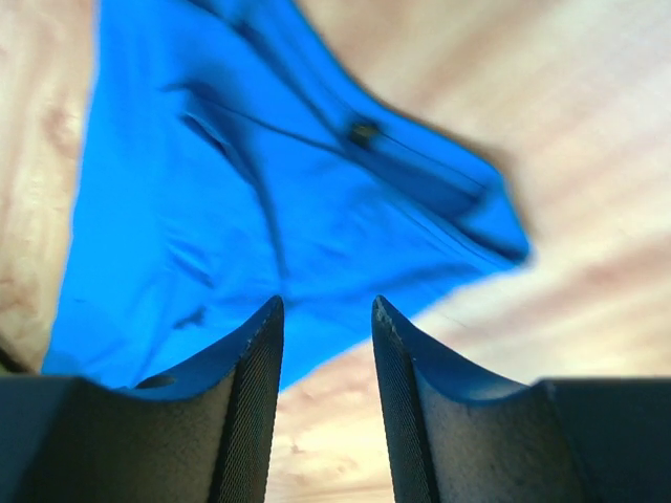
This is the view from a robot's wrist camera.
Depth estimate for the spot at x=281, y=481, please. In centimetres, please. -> 50.6 cm
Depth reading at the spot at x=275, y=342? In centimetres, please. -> 11.9 cm
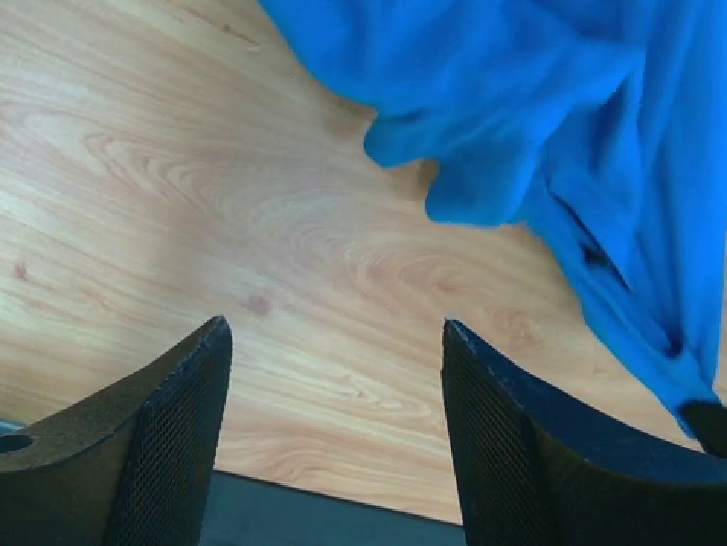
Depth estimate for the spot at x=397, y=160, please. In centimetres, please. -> 34.3 cm
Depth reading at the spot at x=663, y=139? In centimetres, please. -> 36.9 cm
